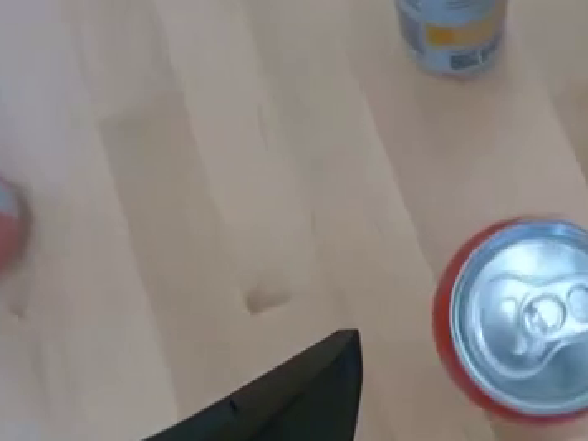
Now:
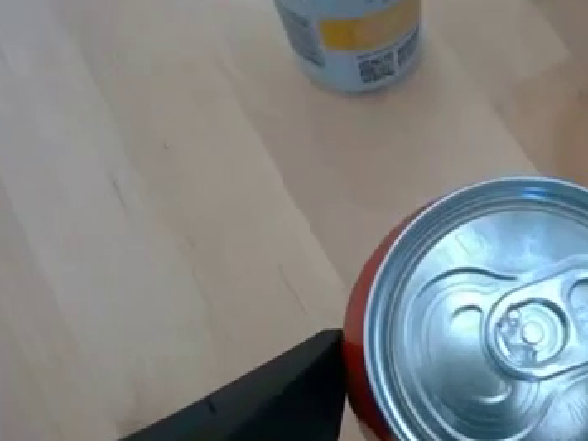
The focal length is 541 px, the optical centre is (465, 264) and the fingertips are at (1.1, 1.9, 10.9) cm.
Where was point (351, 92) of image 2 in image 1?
[443, 73]
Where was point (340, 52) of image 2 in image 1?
[438, 46]
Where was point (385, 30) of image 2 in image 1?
[474, 36]
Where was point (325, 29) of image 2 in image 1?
[429, 30]
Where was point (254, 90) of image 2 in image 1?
[368, 63]
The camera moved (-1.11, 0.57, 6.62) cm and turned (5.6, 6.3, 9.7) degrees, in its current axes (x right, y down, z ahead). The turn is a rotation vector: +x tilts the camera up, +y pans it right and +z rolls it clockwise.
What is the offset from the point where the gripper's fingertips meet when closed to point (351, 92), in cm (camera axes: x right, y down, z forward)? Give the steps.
Same point in image 1: (443, 73)
Lens distortion: small
With the camera's turn undone = (443, 73) rotated by (-5.6, -6.3, -9.7) degrees = (357, 140)
Disparity in y = 140 - 92 = 48 px
Pixels from centre = 140 - 264 = -124 px
Depth = (focal length × move down - pixels from centre × move ahead) / disparity = (541 × 0.57 - (-124) × 6.62) / 48 = (308.37 - (-820.88)) / 48 = 1129.25 / 48 = 23.5 cm
Right of the camera = (x - centre x) × depth / focal length = (351 - 465) × 23.5 / 541 = -5.0 cm
Down from the camera = (y - centre y) × depth / focal length = (92 - 264) × 23.5 / 541 = -7.5 cm
Offset = (right, down, depth) - fingertips = (-5.0, -7.5, 23.5) - (1.1, 1.9, 10.9) = (-6.1, -9.4, 12.6) cm
Is that point where the fingertips would close? no
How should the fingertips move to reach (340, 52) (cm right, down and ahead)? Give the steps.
Same point in image 1: (438, 46)
Lens distortion: small
With the camera's turn undone = (438, 46) rotated by (-5.6, -6.3, -9.7) degrees = (348, 115)
Disparity in y = 115 - 52 = 63 px
Pixels from centre = 115 - 264 = -149 px
Depth = (focal length × move down - pixels from centre × move ahead) / disparity = (541 × 0.57 - (-149) × 6.62) / 63 = (308.37 - (-986.38)) / 63 = 1294.75 / 63 = 20.6 cm
Right of the camera = (x - centre x) × depth / focal length = (340 - 465) × 20.6 / 541 = -4.8 cm
Down from the camera = (y - centre y) × depth / focal length = (52 - 264) × 20.6 / 541 = -8.1 cm
Offset = (right, down, depth) - fingertips = (-4.8, -8.1, 20.6) - (1.1, 1.9, 10.9) = (-5.9, -10.0, 9.7) cm
Is that point where the fingertips would close? no
